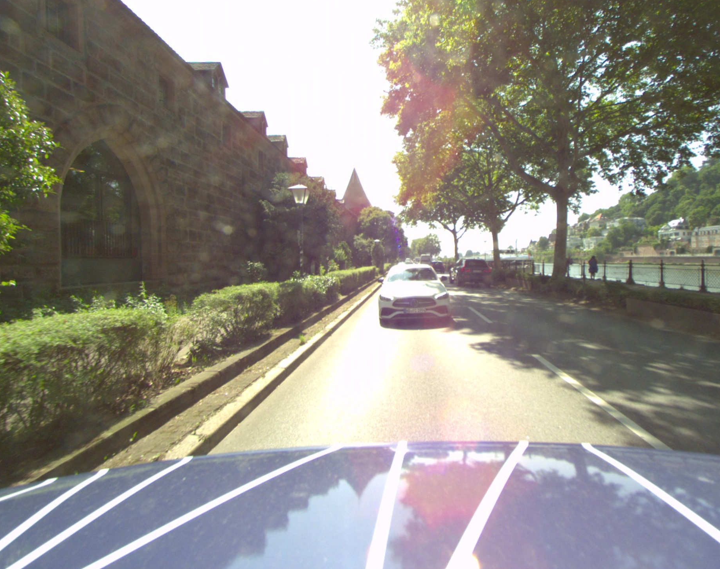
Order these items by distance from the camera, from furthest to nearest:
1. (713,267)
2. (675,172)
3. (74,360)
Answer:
(675,172), (713,267), (74,360)

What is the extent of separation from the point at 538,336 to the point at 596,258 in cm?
1876

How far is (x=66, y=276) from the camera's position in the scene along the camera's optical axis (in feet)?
33.6

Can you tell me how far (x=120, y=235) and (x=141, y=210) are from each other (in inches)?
43.0

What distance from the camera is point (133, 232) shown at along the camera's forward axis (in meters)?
12.9

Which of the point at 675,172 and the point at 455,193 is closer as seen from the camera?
the point at 675,172

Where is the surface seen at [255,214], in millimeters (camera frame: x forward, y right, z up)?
(19872, -5483, 3775)

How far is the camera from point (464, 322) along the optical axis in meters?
9.21

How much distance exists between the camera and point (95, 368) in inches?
122

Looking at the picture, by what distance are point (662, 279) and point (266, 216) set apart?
63.4ft

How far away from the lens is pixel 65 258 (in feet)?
33.5

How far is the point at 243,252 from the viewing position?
18897 mm

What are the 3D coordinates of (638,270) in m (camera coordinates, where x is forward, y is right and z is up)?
(16.70, 14.29, 0.68)

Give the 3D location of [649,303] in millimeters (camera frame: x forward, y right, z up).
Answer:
(8210, 7301, -500)

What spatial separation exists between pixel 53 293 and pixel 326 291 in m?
6.25

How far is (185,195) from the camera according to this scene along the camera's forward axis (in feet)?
46.5

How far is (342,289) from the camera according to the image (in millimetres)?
13728

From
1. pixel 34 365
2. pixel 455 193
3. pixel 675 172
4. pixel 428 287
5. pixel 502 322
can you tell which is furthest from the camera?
pixel 455 193

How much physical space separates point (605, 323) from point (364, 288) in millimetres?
11592

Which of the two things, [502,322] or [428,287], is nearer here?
[502,322]

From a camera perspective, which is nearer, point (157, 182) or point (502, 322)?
point (502, 322)

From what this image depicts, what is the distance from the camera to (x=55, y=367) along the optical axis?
9.23ft

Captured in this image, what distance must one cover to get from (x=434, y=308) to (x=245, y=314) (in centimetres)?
478
